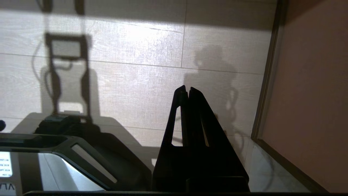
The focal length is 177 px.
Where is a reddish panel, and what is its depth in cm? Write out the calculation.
Pixel: (312, 95)
Edges: (305, 11), (305, 172)
Size in pixels = 172 - 11 = 161 px
Real size ≈ 34.0 cm
Distance = focal length × real size / size in pixels = 177 × 34.0 / 161 = 37.4 cm
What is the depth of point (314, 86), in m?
0.34
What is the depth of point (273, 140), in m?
0.46
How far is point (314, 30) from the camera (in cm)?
35.6
